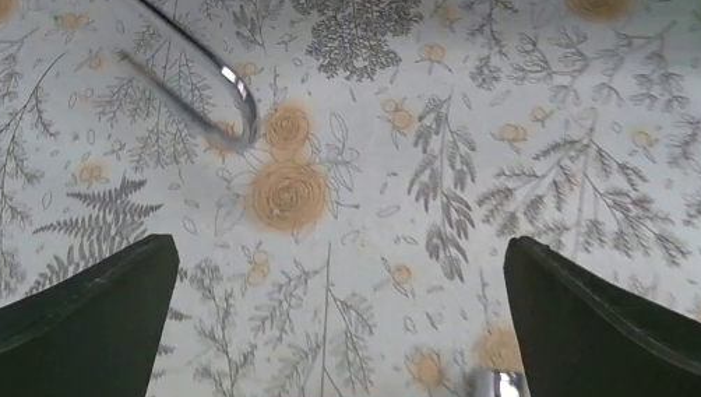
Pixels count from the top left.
- Work out how far pixel (476, 319) is from the camera's viewpoint.
1: 816 mm
2: 183 mm
3: 302 mm
4: 496 mm
- 3: 302 mm
- Need depth of pixel (589, 192) from the camera.
1: 587 mm
2: 1092 mm
3: 170 mm
4: 316 mm
- 4: 316 mm
- What's the depth to pixel (469, 385)?
1: 292 mm
2: 476 mm
- 1: 292 mm
- Could you work out the distance between pixel (425, 105) and pixel (495, 70)?
1: 46 mm
2: 97 mm
- 1: 46 mm
- Taking depth into account, what's the distance between pixel (589, 192) and pixel (60, 120)?
1: 149 mm
2: 315 mm
- 2: 315 mm
